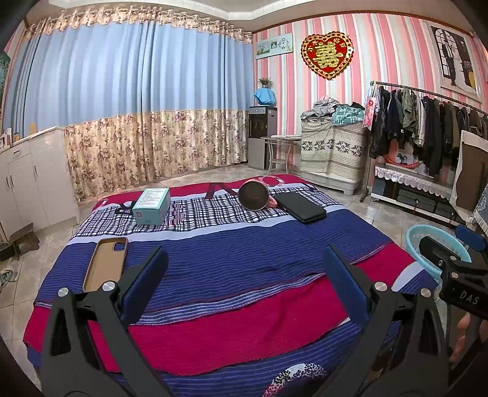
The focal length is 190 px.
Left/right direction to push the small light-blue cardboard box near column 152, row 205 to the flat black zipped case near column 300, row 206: right.
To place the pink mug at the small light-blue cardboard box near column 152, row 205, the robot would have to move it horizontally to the left in the image.
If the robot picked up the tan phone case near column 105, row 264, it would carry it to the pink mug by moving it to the right in the frame.
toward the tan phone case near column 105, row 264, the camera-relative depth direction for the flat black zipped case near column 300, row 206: closer
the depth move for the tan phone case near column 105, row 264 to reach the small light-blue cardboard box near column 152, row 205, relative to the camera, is farther
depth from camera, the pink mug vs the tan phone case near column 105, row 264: farther
